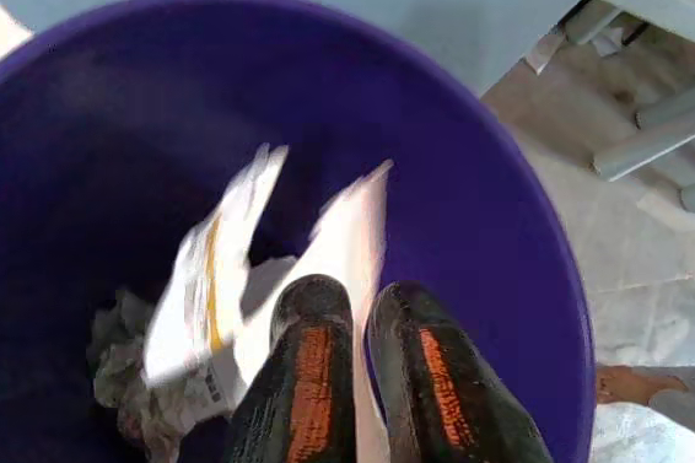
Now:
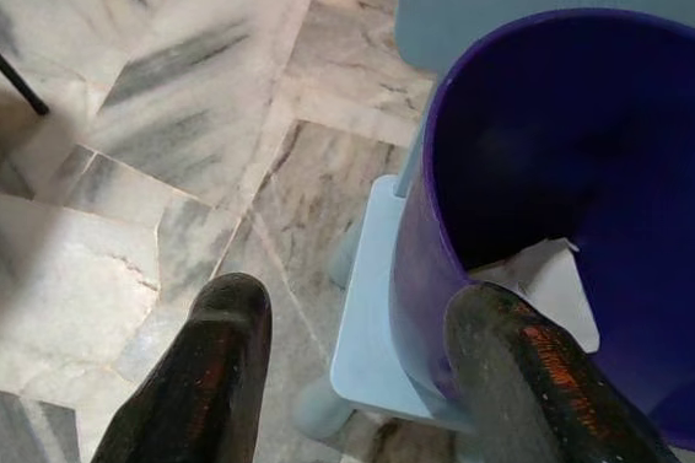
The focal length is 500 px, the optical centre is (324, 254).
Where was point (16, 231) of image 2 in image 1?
out of view
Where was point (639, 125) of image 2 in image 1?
[326, 141]
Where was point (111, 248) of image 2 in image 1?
out of view
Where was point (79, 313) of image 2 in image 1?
out of view
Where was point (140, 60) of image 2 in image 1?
out of view
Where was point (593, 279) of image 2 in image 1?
hidden
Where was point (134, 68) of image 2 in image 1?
out of view
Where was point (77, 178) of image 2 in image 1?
out of view
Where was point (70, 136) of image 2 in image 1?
out of view
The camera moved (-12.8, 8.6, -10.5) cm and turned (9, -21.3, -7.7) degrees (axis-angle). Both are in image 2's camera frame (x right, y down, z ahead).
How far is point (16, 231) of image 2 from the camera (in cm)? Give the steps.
Same point in image 1: out of view, so can't triangulate
Depth by eye: about 84.6 cm
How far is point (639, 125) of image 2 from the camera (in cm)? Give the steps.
Same point in image 1: (326, 141)
Lens distortion: small
Corrected for the turn = (326, 141) rotated by (-9, 21.3, 7.7) degrees = (530, 231)
Shift in x = 530 - 639 = -109 px
Pixels from centre = 530 - 324 = 206 px
Depth = (focal length * move right - pixels from centre * move ahead) / shift = (500 * (-12.8) - 206 * (-10.5)) / (-109) = (-6400 - (-2163)) / (-109) = -4237 / (-109) = 38.9 cm
